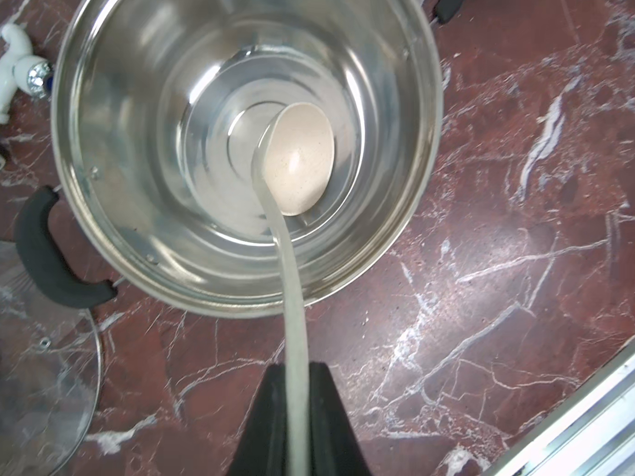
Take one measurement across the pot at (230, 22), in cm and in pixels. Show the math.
Physical span ≈ 25.5 cm
Edge pixels: (52, 121), (441, 121)
Apparent span = 441 − 52 = 389 px
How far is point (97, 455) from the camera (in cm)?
31.6
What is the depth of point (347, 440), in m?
0.064
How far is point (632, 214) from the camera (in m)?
0.293
